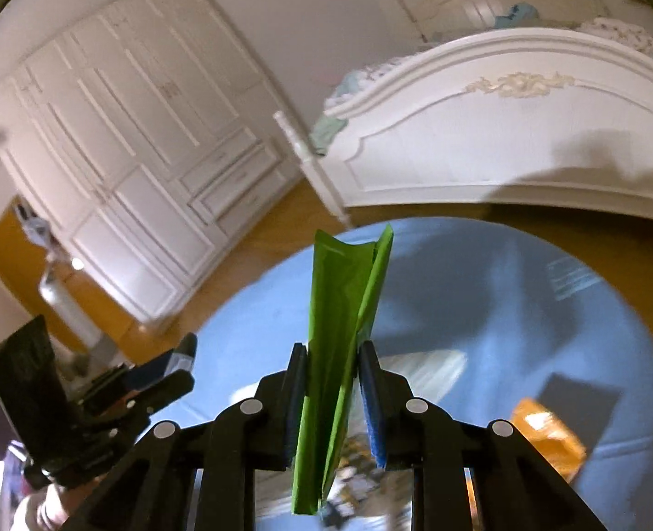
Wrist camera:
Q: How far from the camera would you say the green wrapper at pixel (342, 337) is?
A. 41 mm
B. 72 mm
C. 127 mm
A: C
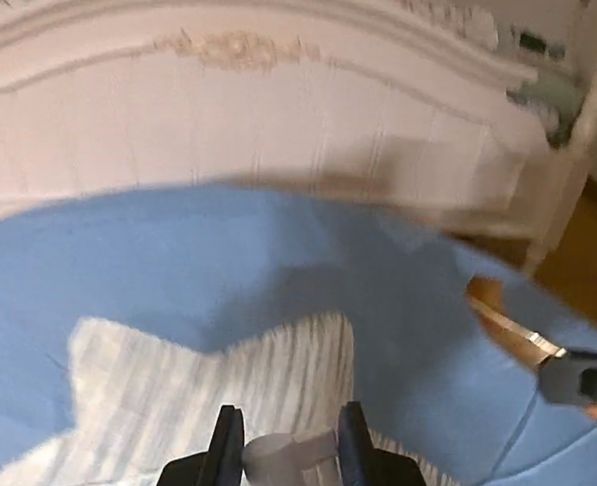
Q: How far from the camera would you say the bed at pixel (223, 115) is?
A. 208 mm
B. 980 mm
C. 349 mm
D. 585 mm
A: B
